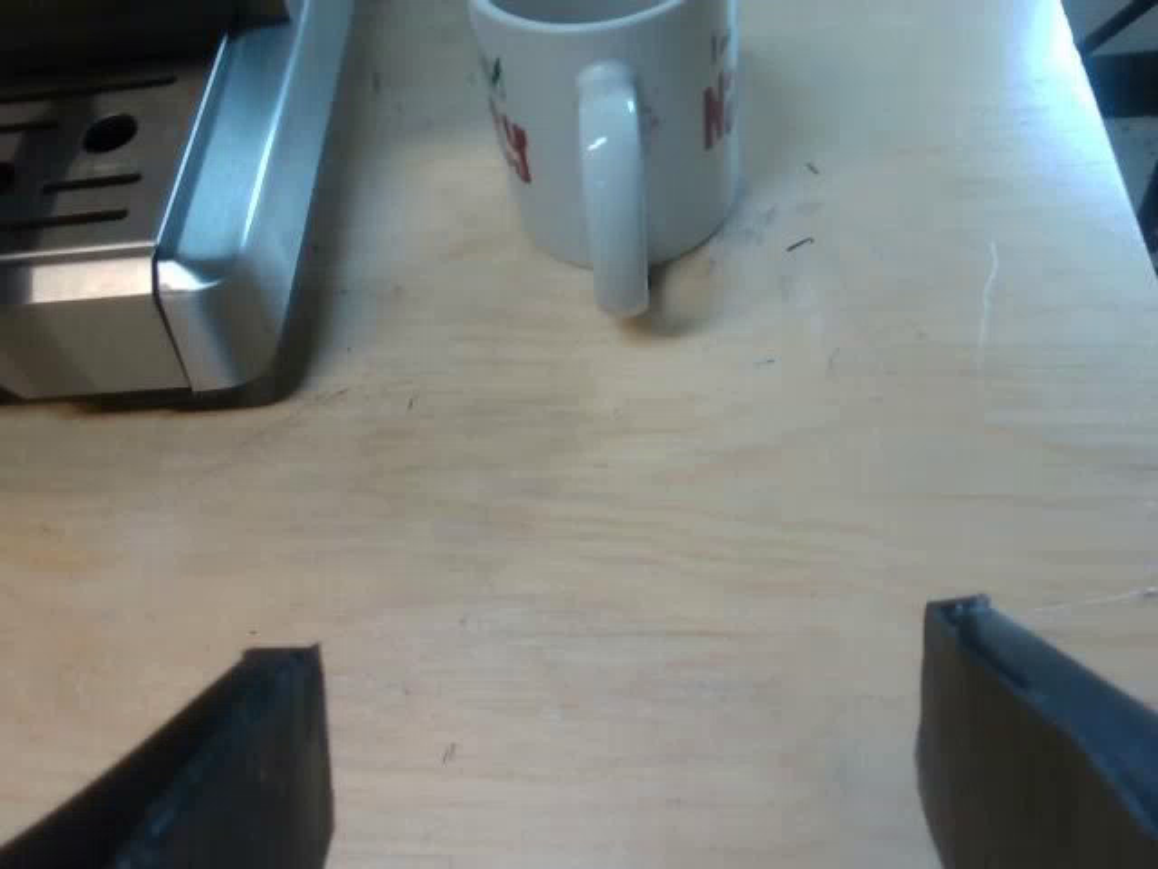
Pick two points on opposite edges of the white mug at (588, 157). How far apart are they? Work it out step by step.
Physical size ~ 7.7 cm
Edges: (507, 159), (739, 155)
Size in pixels = sqrt((739 - 507)**2 + (159 - 155)**2) = 232 px
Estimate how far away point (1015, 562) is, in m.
0.30
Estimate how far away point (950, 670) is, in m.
0.10
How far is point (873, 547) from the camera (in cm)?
30.7
